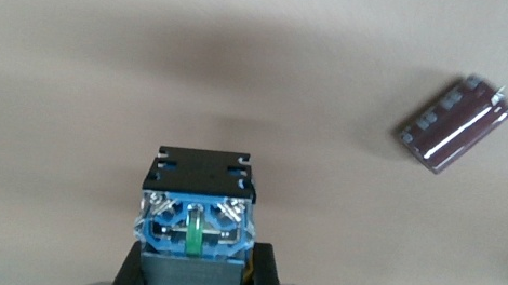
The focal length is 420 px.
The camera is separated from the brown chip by 21.9 cm.
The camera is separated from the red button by 13.2 cm.
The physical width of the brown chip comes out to 3.1 cm.
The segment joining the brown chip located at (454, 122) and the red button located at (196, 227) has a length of 15.8 cm.
